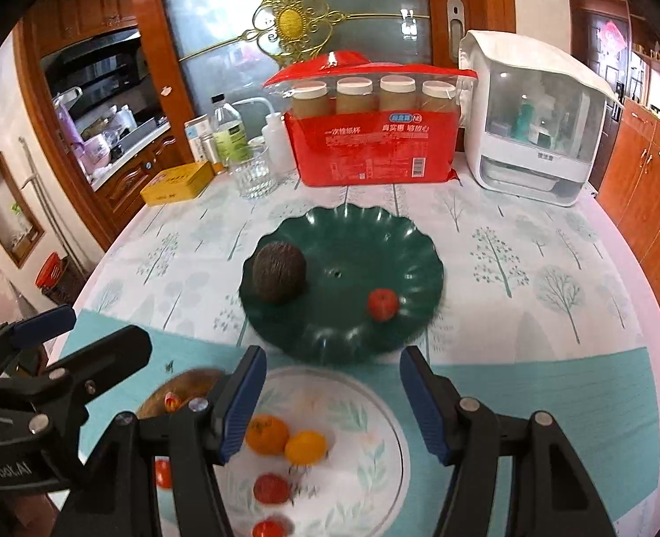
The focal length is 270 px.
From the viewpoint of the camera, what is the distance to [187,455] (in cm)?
5.1

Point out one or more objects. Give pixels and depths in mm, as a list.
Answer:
- yellow citrus (305, 447): 188 mm
- brown avocado (279, 272): 291 mm
- dark green scalloped plate (376, 240): 361 mm
- small red tomato (382, 304): 269 mm

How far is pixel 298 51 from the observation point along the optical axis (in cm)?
46.0

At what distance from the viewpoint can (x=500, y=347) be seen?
9.63 inches

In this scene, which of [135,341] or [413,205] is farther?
[413,205]

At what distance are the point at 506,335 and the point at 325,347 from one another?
203 mm

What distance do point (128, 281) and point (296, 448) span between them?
42.0 cm

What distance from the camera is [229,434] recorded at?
2.65 inches

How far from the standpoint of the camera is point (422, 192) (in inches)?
17.56

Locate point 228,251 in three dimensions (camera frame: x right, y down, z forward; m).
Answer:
(-0.160, -0.028, 0.405)

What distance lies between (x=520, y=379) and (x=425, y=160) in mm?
366

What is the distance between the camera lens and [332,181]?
0.475 meters

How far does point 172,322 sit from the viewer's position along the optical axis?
0.326 metres

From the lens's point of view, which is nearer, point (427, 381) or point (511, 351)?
point (427, 381)

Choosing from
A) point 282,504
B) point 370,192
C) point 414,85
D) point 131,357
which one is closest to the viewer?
point 131,357

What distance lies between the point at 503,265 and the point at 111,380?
40.4 centimetres

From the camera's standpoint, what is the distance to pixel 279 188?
514 mm

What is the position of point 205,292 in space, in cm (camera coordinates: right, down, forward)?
(-17.6, 3.3, 35.3)
